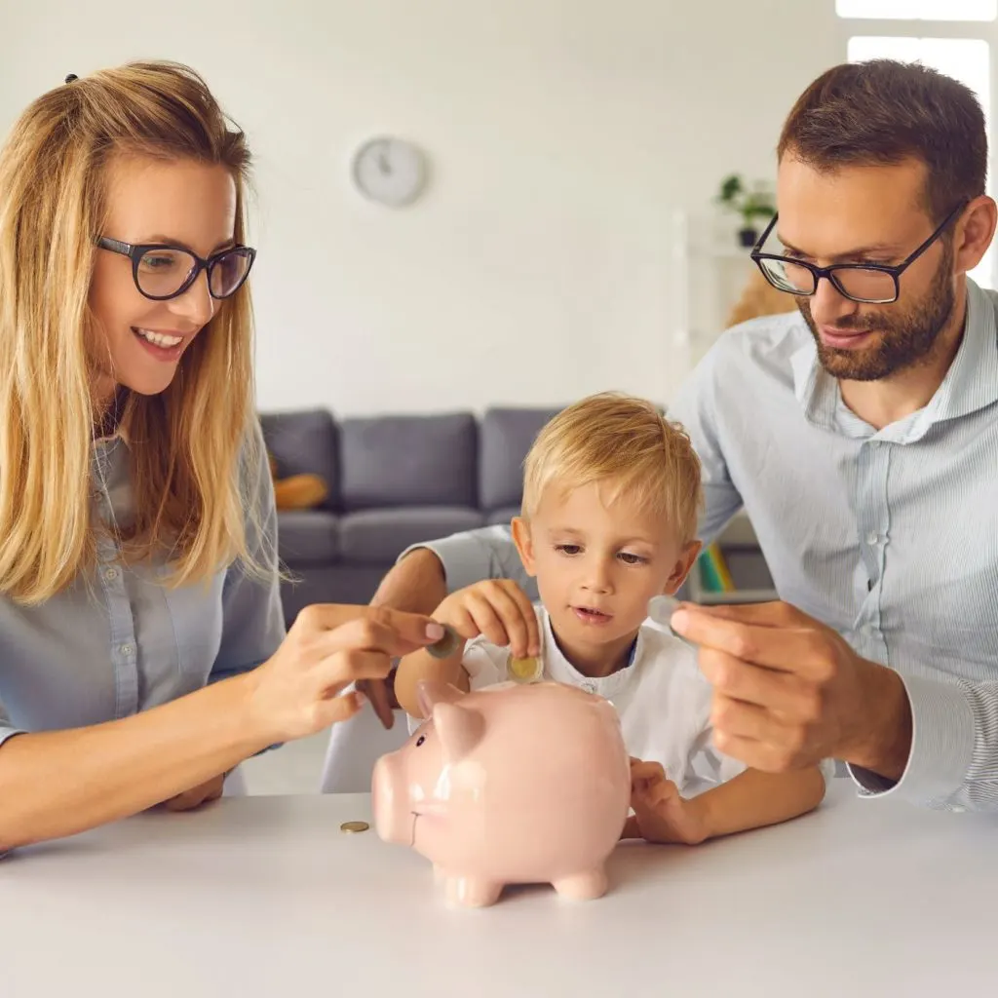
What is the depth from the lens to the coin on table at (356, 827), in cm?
109.2
